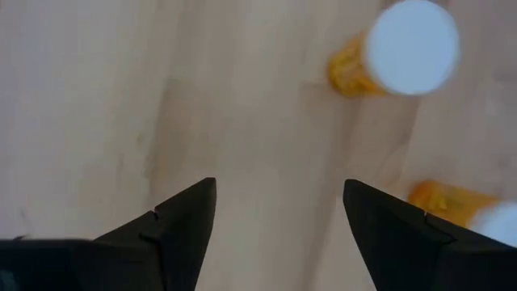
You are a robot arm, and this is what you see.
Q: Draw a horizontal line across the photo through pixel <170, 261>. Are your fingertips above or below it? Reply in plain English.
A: The fingertips appear above pixel <170, 261> in the photo.
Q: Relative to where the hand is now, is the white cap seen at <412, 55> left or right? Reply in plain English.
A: Relative to my fingers, the white cap seen at <412, 55> is on my right.
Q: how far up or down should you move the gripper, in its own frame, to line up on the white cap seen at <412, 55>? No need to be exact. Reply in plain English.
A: The up/down move of the end effector in its own frame that lines it up with the white cap seen at <412, 55> is 0.05 m up.
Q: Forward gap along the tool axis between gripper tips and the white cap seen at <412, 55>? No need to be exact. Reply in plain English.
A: Moving straight along its axis, the tool tip reaches the level of the white cap seen at <412, 55> after 0.03 m.
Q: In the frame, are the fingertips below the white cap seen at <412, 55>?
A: Yes.
